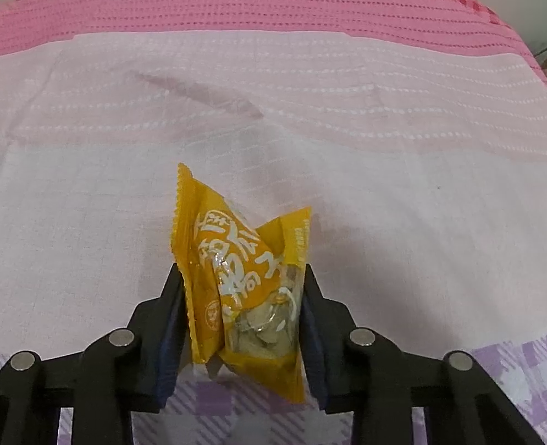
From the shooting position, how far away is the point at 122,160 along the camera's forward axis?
0.15 m

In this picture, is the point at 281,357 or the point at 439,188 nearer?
the point at 281,357

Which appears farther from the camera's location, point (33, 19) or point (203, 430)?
point (33, 19)

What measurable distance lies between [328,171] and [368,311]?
68mm

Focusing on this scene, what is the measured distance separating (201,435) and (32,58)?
286 mm

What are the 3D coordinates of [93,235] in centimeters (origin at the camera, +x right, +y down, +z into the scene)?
(-7.7, 0.7, 13.0)

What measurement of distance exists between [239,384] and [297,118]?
0.439ft

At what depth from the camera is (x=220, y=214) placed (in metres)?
0.10

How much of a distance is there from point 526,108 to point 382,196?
7.64 inches

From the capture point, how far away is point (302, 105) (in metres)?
0.18

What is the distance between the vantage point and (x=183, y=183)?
3.97 inches

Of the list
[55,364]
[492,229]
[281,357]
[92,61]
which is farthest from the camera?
[92,61]

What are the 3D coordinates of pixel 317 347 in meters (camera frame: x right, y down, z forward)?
(0.011, 0.030, 0.077)

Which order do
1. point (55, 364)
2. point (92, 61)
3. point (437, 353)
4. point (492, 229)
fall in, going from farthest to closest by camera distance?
point (92, 61) → point (492, 229) → point (437, 353) → point (55, 364)

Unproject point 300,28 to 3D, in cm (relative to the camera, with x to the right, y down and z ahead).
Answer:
(2.5, -15.4, 23.8)

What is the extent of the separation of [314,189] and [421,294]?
0.218ft

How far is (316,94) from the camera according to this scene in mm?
190

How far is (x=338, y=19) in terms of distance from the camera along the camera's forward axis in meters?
0.25

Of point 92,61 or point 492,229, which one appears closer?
point 492,229

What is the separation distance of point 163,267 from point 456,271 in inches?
4.95

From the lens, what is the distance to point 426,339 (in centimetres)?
11.9

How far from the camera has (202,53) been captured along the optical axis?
20.6cm

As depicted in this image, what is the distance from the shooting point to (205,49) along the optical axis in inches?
8.17
